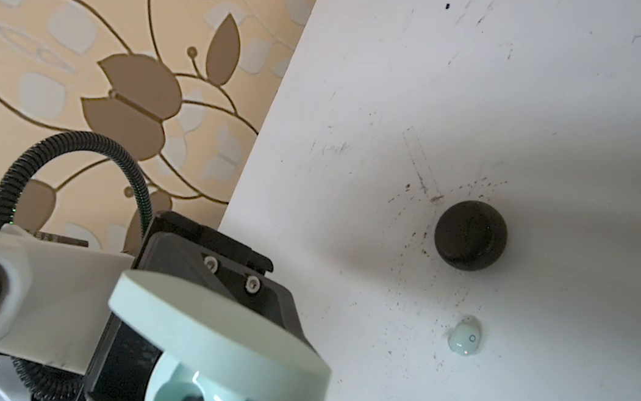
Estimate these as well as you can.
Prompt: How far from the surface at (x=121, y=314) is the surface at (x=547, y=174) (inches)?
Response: It's about 12 inches.

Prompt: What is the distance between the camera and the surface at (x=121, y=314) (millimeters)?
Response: Estimated at 88 millimeters.

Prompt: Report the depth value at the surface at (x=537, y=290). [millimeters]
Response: Around 302 millimeters.

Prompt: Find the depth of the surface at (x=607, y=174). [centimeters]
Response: Roughly 30 centimeters from the viewpoint.

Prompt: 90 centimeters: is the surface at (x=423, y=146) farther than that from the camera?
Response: no

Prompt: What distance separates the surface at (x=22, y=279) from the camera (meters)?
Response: Estimated at 0.13 meters.

